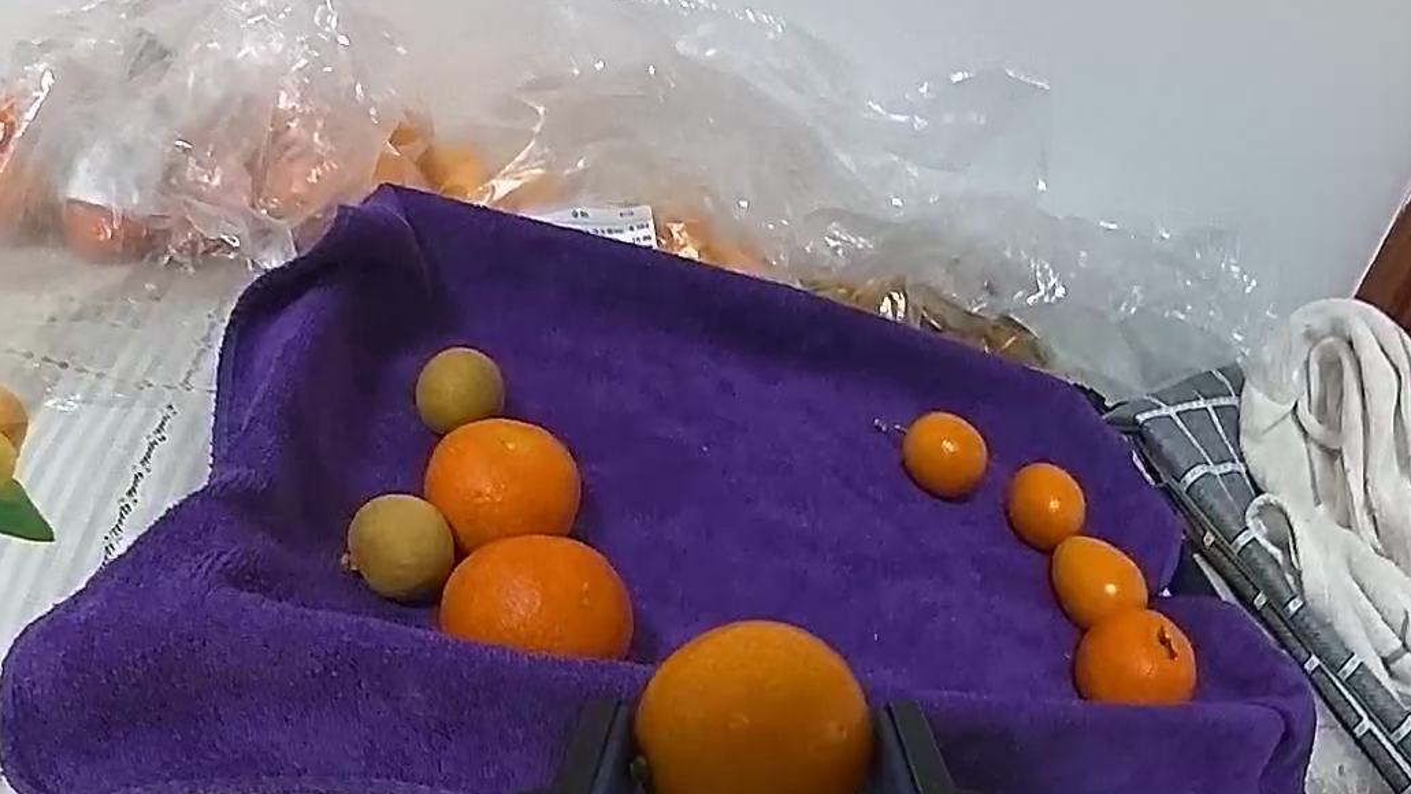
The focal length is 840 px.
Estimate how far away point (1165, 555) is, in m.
0.315
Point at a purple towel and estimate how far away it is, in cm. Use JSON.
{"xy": [221, 661], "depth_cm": 12.9}
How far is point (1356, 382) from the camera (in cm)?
37.4
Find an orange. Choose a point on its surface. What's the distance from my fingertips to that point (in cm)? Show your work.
Where the fingertips would meet: pixel (751, 729), depth ≈ 13.1 cm
Orange: pixel (753, 723), depth ≈ 10.7 cm
Forward = object depth - fingertip depth = 10.7 - 13.1 = -2.4 cm
Right of the fingertips ≈ 0.0 cm
Down from the fingertips ≈ -0.7 cm
Total distance = √(forward² + right² + down²) = √((-2.4)² + 0.0² + (-0.7)²) = 2.5 cm
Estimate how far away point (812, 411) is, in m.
0.336
